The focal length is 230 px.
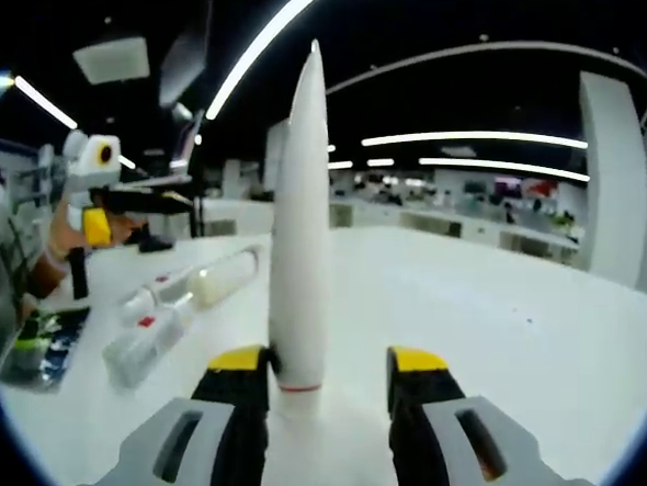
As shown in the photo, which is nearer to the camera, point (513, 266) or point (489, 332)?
point (489, 332)

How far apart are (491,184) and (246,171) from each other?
5215 millimetres

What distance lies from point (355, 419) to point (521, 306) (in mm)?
305

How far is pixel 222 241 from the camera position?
0.586 meters

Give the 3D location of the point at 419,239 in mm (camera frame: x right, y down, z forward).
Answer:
(324, -12, 742)

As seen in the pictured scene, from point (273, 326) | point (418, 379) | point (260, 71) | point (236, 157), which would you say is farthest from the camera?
point (236, 157)

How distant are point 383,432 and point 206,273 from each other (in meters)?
0.240

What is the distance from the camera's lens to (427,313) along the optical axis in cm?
25.1

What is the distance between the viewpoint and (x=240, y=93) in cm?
356.9

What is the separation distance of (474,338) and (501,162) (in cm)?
512.7

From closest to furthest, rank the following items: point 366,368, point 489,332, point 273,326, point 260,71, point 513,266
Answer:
point 273,326 → point 366,368 → point 489,332 → point 513,266 → point 260,71

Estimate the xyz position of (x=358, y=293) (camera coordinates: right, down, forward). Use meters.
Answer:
(0.047, 0.069, 0.310)

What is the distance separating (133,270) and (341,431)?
43.5 cm

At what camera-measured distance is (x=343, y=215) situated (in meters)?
3.485

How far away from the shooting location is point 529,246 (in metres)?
1.962

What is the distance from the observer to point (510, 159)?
3.364m

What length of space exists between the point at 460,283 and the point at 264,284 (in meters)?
0.320

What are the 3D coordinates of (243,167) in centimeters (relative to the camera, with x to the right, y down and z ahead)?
(-173.3, -165.2, 469.1)

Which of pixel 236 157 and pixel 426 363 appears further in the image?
pixel 236 157

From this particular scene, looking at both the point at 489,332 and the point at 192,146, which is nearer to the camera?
the point at 489,332

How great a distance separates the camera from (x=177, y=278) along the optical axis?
250 millimetres

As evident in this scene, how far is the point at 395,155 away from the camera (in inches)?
187.70

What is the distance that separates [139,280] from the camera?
11.44 inches
